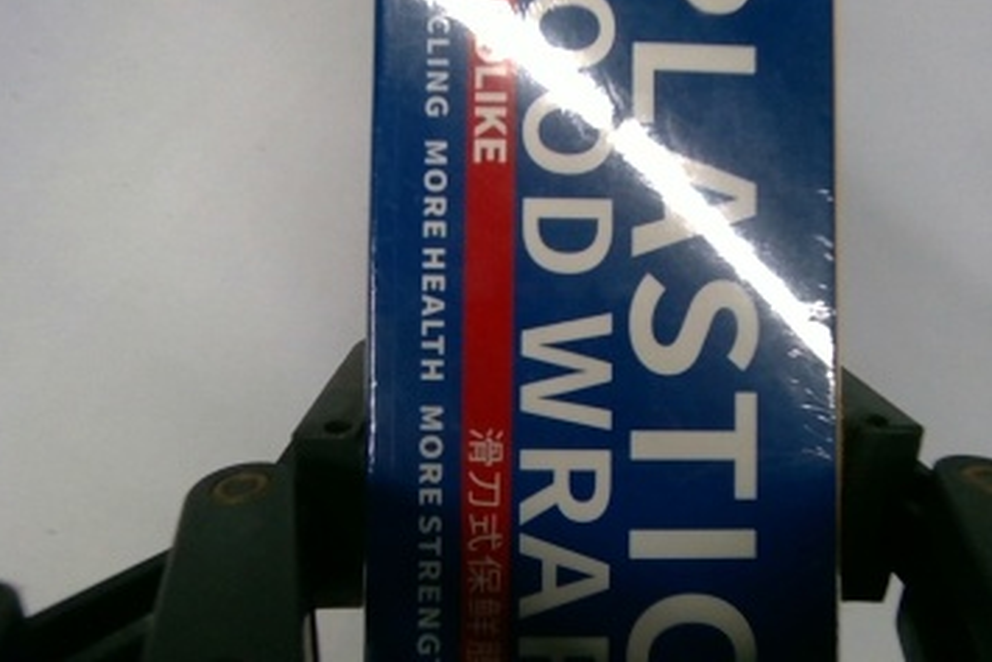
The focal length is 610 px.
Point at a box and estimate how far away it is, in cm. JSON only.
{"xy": [602, 481], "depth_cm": 5.7}
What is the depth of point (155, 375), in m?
0.137
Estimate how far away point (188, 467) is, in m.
0.138
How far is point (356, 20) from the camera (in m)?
0.139
